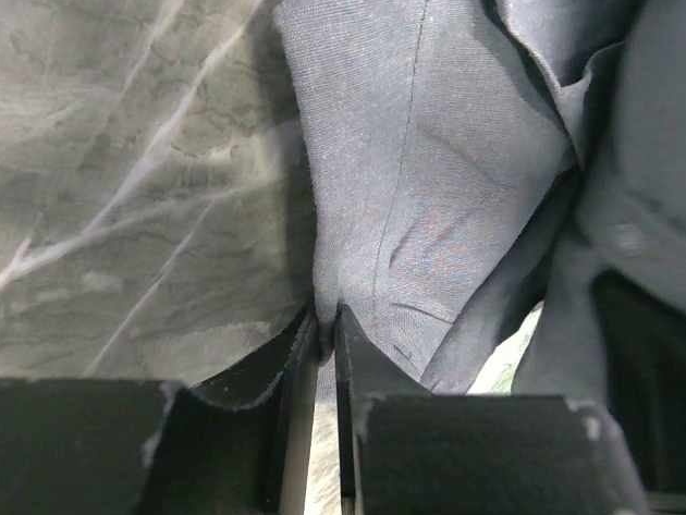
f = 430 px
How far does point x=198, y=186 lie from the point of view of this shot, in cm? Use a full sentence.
Point x=198, y=186 appears at a camera distance of 10.2cm.
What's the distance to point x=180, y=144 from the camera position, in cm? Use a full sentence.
Measured from the camera, point x=180, y=144 is 9.4cm away.
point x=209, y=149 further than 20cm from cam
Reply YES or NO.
NO
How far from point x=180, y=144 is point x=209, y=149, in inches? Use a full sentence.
Between point x=209, y=149 and point x=180, y=144, the distance is 0.3in.
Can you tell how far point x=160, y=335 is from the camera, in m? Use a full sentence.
Point x=160, y=335 has a depth from the camera of 0.117m.
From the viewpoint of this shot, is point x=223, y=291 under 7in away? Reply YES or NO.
YES
